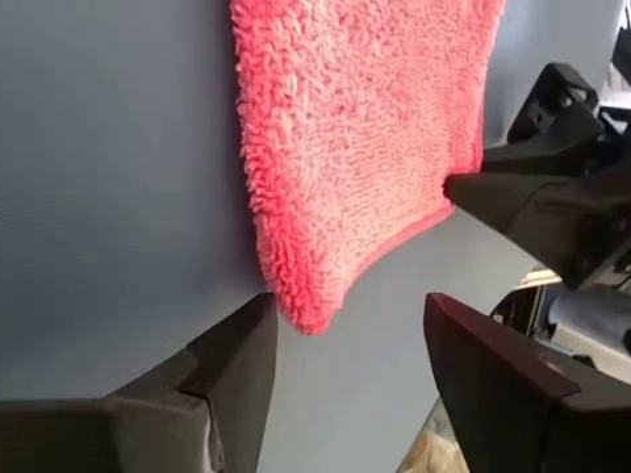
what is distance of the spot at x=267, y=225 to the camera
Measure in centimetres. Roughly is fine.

11cm

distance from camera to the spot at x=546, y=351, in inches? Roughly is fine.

3in

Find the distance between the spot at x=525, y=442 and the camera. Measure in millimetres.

64mm

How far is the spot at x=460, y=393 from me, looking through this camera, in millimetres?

85mm

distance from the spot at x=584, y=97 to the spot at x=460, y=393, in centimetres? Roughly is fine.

20cm

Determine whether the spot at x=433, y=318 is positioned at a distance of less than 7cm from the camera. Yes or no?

No

